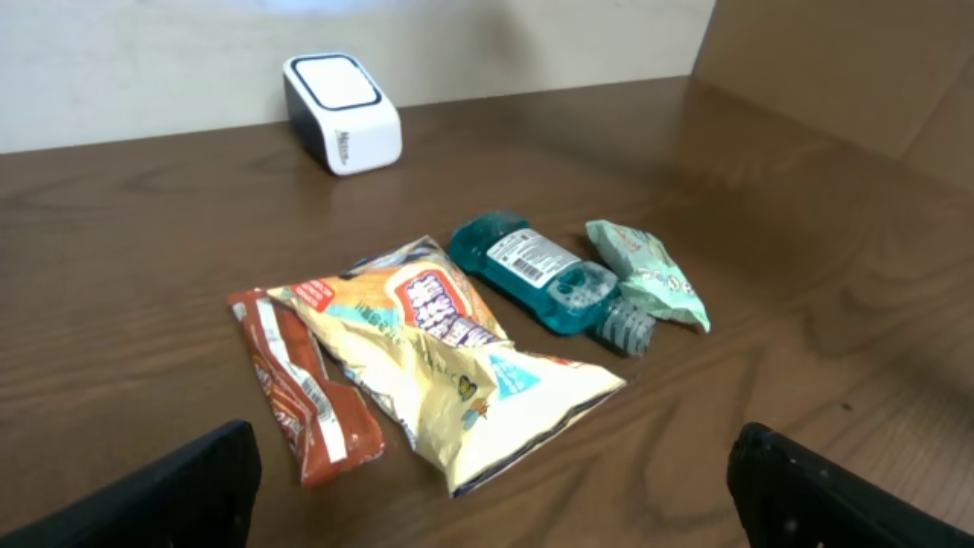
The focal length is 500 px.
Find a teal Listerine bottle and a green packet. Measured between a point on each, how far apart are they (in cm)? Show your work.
Teal Listerine bottle: pixel (559, 283), depth ≈ 36.9 cm
Green packet: pixel (655, 283), depth ≈ 38.0 cm
Offset in the image plane ≈ 7.5 cm
Depth offset = 38.0 - 36.9 = 1.1 cm
Total distance = √(offset in the image plane² + depth offset²) = √(7.5² + 1.1²) = 7.6 cm
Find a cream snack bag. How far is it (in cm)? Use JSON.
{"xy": [481, 401], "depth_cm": 24.5}
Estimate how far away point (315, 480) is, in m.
0.247
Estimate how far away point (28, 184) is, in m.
0.438
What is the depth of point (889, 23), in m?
0.741
